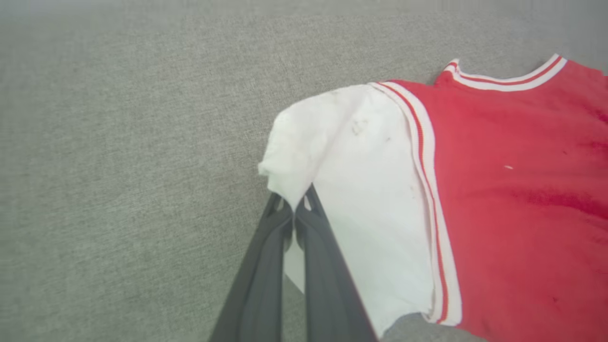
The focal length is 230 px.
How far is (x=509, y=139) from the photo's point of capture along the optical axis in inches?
6.51

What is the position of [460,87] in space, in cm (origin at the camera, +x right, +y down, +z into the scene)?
(12.6, -6.1, 18.0)

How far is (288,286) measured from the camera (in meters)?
0.13

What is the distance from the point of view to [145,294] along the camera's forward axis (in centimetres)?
12.0

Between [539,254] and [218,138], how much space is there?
224 mm

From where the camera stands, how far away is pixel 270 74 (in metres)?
0.18

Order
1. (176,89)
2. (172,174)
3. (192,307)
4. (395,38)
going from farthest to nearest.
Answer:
(395,38), (176,89), (172,174), (192,307)

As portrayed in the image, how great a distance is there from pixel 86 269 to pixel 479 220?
23.3cm

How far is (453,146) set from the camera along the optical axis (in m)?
0.16

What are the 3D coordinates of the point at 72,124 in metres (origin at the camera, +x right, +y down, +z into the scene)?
(-0.153, -0.026, 0.147)

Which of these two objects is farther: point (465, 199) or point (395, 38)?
point (395, 38)

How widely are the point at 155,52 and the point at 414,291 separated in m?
0.24

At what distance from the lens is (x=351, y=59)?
19.3cm

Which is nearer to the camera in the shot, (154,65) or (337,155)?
(337,155)

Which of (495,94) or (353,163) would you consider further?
(495,94)

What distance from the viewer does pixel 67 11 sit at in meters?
0.19

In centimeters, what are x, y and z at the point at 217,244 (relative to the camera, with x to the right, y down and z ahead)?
(-4.9, 4.6, 13.2)

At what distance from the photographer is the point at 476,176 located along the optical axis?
0.15 m

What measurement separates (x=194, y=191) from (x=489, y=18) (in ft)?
1.13

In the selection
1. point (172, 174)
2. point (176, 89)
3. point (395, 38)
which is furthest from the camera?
point (395, 38)

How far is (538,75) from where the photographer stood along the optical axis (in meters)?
0.21

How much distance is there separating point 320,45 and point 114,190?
18.3cm
